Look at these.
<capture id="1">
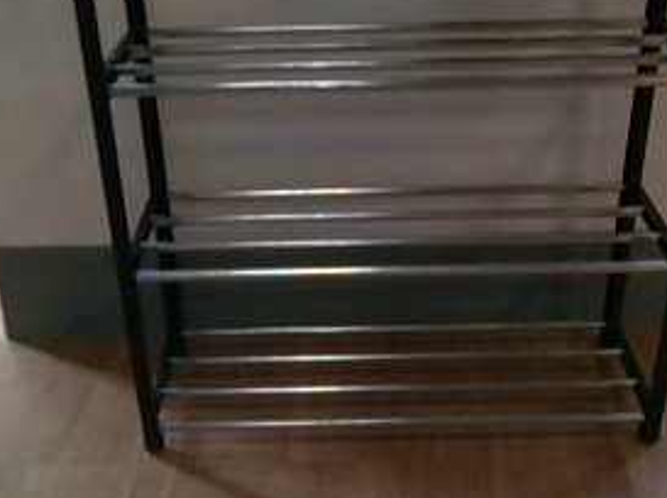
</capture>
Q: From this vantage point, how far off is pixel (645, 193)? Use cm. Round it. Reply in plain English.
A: Pixel (645, 193) appears at a camera distance of 109 cm.
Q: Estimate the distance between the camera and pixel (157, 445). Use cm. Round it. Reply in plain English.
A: Seen from the camera, pixel (157, 445) lies at a depth of 98 cm.
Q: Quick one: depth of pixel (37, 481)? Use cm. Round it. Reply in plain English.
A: The camera sees pixel (37, 481) at a depth of 94 cm.
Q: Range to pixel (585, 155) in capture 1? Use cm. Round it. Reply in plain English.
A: The range from the camera to pixel (585, 155) in capture 1 is 110 cm.
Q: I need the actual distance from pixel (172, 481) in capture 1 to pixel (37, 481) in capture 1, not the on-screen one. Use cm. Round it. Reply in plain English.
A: The estimated distance from pixel (37, 481) in capture 1 to pixel (172, 481) in capture 1 is 13 cm.
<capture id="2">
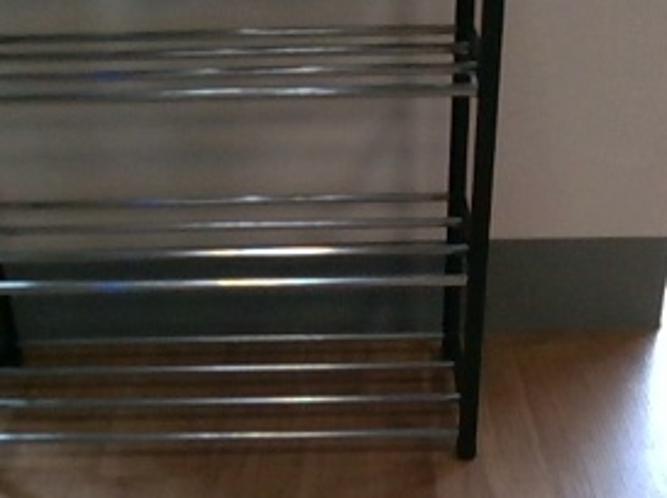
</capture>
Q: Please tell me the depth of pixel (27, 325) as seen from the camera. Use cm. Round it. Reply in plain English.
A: The scene depth at pixel (27, 325) is 118 cm.
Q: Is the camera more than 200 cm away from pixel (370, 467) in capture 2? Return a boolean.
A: false
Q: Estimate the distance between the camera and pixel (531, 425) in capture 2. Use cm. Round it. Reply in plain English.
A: The distance from the camera to pixel (531, 425) in capture 2 is 101 cm.
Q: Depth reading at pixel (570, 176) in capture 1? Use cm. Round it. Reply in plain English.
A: By my estimate, pixel (570, 176) in capture 1 is 111 cm from the camera.
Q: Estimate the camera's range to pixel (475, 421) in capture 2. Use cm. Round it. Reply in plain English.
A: The camera sees pixel (475, 421) in capture 2 at a depth of 95 cm.
